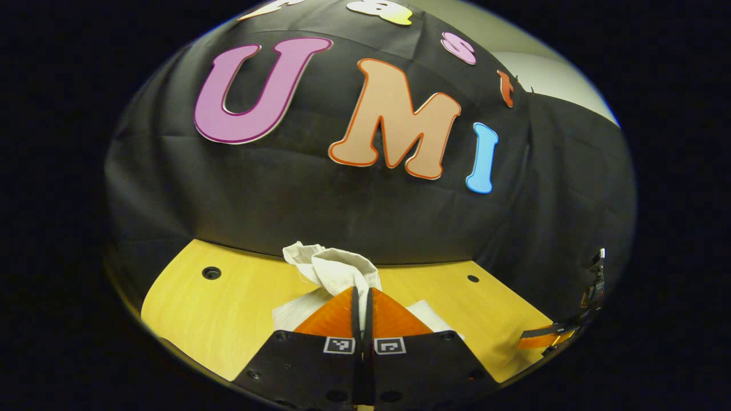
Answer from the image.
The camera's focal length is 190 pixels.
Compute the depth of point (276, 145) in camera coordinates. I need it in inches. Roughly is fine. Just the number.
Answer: 13
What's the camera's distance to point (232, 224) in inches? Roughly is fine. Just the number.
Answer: 15
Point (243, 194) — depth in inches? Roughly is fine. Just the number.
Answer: 14
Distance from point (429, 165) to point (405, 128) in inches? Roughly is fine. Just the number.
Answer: 5
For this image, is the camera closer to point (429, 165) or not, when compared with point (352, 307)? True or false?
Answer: false
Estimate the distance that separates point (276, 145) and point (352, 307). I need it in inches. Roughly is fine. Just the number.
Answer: 14
